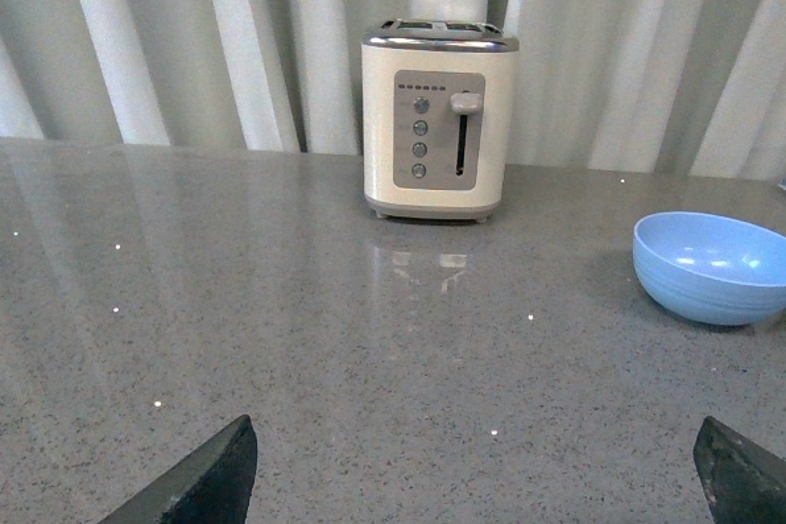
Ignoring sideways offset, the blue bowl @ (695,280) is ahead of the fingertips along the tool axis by 26.1 centimetres.
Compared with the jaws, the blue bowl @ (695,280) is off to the right.
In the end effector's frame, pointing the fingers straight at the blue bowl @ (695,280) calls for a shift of 18.7 centimetres right and 9.0 centimetres down.
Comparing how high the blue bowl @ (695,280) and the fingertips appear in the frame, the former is higher.
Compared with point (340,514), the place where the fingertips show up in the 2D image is higher.
